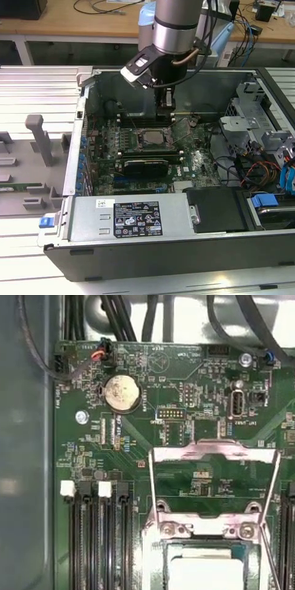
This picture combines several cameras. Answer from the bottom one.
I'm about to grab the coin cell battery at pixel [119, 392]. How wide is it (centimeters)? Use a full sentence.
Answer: The width of the coin cell battery at pixel [119, 392] is 2.3 centimeters.
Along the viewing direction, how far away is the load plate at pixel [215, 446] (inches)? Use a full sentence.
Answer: The load plate at pixel [215, 446] is at a depth of 8.7 inches.
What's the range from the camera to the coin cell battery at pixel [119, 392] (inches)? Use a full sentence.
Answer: From the lens, the coin cell battery at pixel [119, 392] is about 8.4 inches away.
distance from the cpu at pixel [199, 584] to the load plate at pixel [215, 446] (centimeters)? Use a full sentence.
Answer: The Euclidean distance from the cpu at pixel [199, 584] to the load plate at pixel [215, 446] measures 8.2 centimeters.
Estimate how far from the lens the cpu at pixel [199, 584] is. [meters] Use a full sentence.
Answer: From where the picture was taken, the cpu at pixel [199, 584] is about 0.220 meters away.
